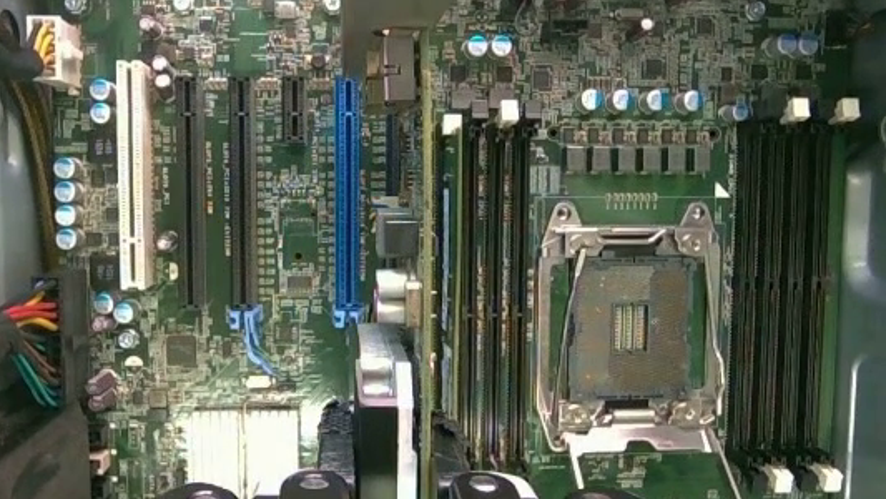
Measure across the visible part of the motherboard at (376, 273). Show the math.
Real span ~ 30.6 cm
Opposite edges: (91, 283), (839, 258)
Span in pixels = sqrt((839 - 91)**2 + (283 - 258)**2) = 748 px
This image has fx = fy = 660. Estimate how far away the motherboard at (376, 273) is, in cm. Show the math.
Distance from the camera = focal length * real span / span in pixels = 660 * 30.6 / 748 = 27.0 cm
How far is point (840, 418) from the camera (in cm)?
27.0
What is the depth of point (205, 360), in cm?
26.3
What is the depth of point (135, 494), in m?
0.27
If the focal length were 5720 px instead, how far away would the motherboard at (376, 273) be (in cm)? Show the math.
Distance from the camera = focal length * real span / span in pixels = 5720 * 30.6 / 748 = 234.0 cm
